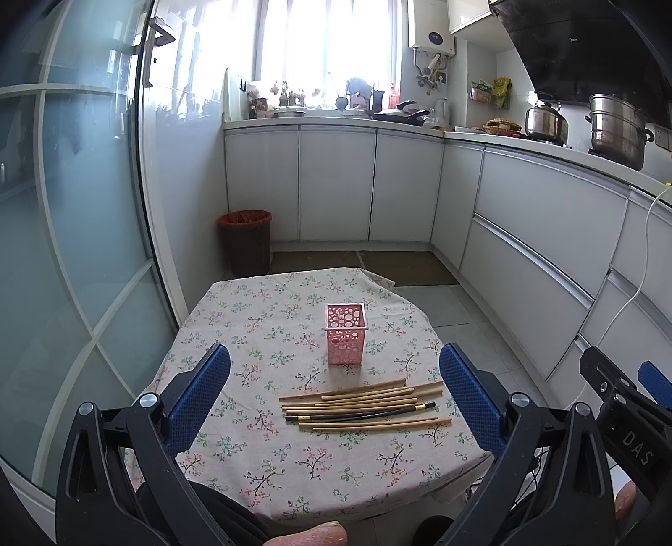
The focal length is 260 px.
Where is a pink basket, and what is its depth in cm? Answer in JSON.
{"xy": [344, 345], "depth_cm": 46.1}
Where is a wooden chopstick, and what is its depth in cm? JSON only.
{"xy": [395, 381], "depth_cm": 44.7}
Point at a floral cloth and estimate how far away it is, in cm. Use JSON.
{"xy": [295, 476], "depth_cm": 28.4}
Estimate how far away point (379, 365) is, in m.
0.489
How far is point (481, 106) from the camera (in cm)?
126.3
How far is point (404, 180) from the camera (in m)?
1.327
